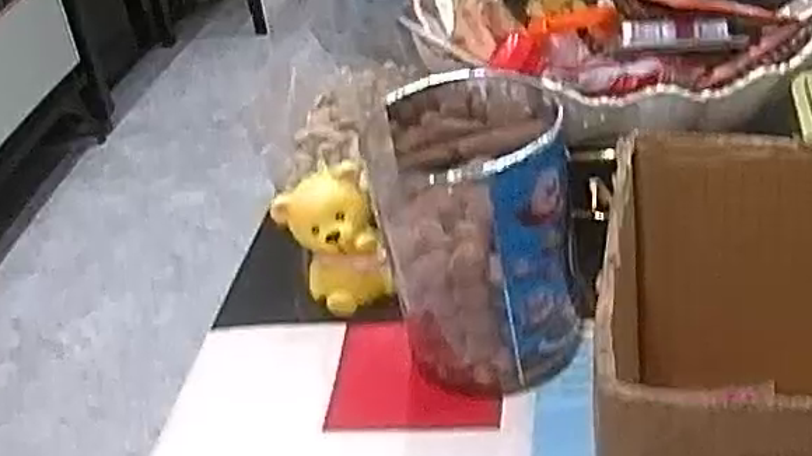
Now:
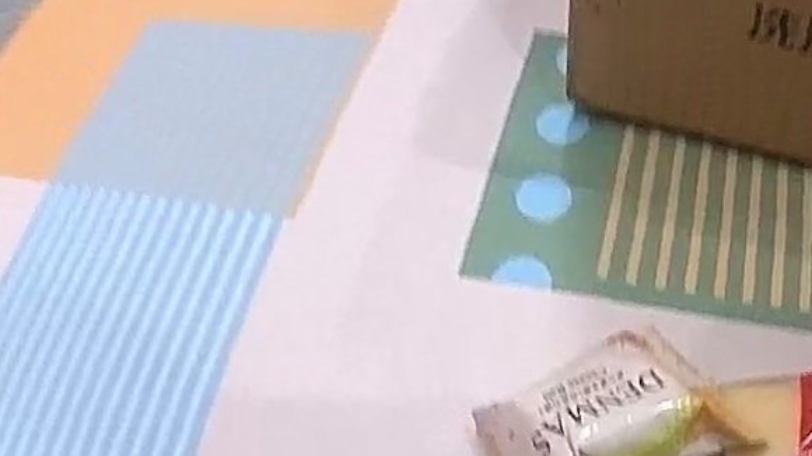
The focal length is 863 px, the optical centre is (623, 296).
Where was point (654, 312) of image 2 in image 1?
out of view
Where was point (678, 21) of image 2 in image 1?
out of view
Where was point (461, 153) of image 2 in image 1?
out of view
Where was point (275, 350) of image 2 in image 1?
out of view
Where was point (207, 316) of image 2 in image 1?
out of view
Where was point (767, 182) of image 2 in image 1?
out of view
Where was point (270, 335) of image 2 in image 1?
out of view
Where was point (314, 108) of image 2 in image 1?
out of view
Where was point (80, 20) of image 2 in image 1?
out of view
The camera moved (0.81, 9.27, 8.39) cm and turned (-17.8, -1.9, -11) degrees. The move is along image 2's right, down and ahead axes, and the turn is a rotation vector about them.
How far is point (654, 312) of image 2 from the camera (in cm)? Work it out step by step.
In image 1: out of view, so can't triangulate
Depth by eye ~ 24.6 cm
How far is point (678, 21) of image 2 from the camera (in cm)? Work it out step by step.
In image 1: out of view, so can't triangulate
Depth by eye ~ 23.4 cm
